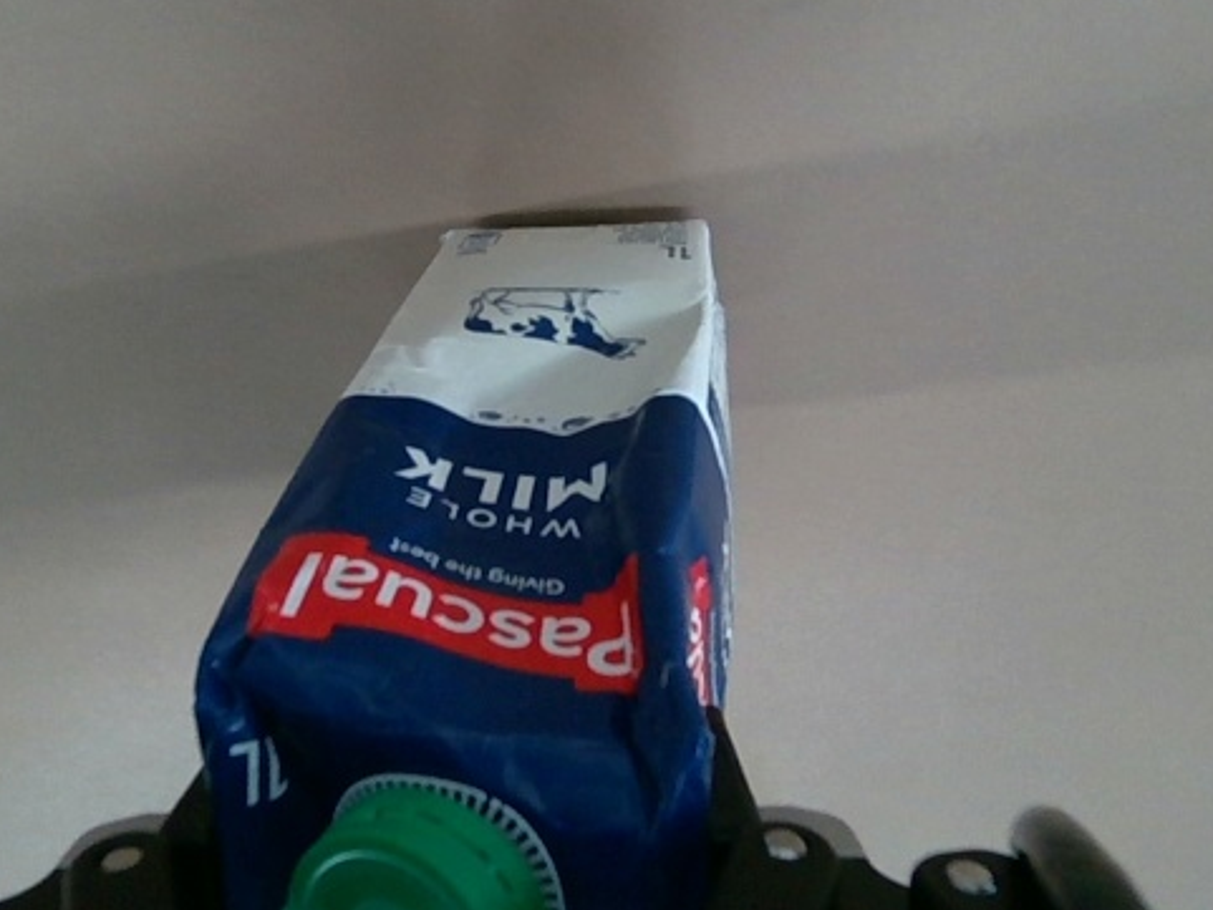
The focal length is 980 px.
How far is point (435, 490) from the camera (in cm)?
15.3
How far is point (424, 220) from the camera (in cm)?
28.5
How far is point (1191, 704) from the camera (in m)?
0.395
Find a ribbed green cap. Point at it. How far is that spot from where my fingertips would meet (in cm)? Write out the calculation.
Where the fingertips would meet: at (479, 744), depth ≈ 16.4 cm
Ribbed green cap: at (424, 888), depth ≈ 10.5 cm
Forward = object depth - fingertip depth = 10.5 - 16.4 = -5.9 cm
Right of the fingertips ≈ -0.2 cm
Down from the fingertips ≈ -0.6 cm
Distance = sqrt(forward^2 + right^2 + down^2) = sqrt((-5.9)^2 + (-0.2)^2 + (-0.6)^2) = 5.9 cm
